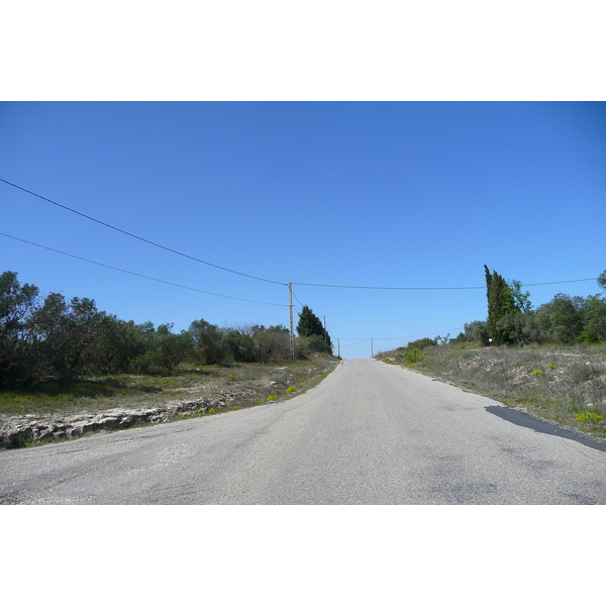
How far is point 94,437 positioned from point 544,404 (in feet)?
34.1

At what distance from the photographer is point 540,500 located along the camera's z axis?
12.1 ft

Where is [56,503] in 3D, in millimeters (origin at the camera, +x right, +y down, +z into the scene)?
(-2760, 2241, 4320)

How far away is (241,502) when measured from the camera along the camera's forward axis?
399cm

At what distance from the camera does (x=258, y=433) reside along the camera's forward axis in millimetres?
7699

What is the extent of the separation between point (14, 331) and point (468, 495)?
654 inches

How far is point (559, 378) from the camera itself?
11.3 metres

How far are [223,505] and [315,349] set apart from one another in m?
64.1

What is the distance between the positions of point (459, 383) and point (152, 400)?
1187cm

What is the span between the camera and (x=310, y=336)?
233 feet

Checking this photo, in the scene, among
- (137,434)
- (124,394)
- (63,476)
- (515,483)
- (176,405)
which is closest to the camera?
(515,483)

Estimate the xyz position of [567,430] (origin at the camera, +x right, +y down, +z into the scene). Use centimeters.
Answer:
(451, 218, 659)

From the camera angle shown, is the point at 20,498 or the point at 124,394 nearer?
the point at 20,498

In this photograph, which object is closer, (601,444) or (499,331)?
(601,444)

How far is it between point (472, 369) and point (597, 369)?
29.6ft

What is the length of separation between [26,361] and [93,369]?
697 centimetres

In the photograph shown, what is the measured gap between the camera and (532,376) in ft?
41.0

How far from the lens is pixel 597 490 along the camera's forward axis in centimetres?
387

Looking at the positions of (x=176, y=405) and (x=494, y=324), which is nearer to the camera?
(x=176, y=405)

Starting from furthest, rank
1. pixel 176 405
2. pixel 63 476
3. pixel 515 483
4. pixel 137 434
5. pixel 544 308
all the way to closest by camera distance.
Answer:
pixel 544 308
pixel 176 405
pixel 137 434
pixel 63 476
pixel 515 483

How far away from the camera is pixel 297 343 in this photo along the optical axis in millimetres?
53062

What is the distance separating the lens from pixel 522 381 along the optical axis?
12.5 metres

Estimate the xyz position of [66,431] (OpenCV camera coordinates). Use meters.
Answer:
(-5.40, 2.94, 8.81)
